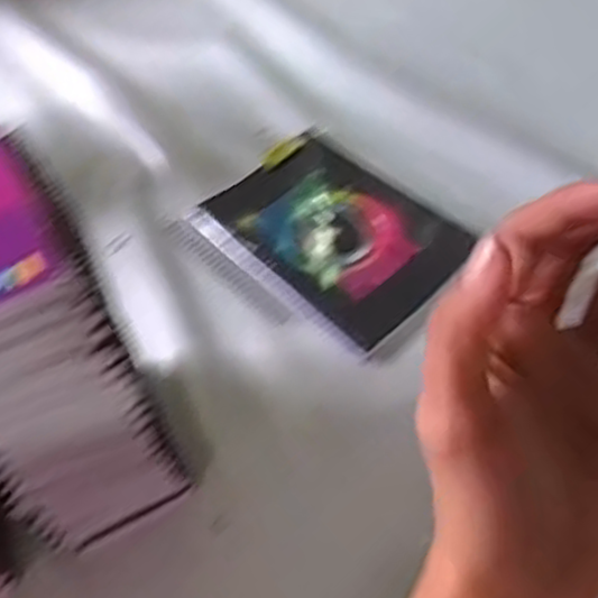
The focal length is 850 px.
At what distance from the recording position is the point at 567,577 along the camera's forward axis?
25.4 centimetres

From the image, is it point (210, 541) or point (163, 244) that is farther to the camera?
point (163, 244)

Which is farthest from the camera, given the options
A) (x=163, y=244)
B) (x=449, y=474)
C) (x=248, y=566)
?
(x=163, y=244)

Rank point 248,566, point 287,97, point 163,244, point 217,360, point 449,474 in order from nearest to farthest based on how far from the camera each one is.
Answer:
point 449,474 < point 248,566 < point 217,360 < point 163,244 < point 287,97

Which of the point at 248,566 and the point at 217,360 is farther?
the point at 217,360

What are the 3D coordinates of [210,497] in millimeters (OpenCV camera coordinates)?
(-59, 133, 591)

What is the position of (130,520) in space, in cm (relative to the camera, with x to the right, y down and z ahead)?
(-11.2, 14.6, 58.7)

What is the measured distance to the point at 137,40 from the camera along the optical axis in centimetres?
88.6

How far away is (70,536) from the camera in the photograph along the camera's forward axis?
0.577 m

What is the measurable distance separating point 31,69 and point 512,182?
20.03 inches

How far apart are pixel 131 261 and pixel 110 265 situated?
0.72 inches

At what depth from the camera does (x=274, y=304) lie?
68.1 centimetres

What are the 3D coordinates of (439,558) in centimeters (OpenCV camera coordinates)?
(4.0, 7.4, 24.8)

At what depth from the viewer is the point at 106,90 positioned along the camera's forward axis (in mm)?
853

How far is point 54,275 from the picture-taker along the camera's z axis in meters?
0.414

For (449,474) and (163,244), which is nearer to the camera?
(449,474)

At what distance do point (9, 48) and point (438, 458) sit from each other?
0.825 metres

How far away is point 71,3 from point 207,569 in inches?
25.71

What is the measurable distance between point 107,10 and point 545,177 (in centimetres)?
50.5

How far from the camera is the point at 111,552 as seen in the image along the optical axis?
577mm

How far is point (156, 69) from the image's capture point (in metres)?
0.867

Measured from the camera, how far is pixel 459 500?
9.37 inches

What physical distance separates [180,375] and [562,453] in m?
0.434
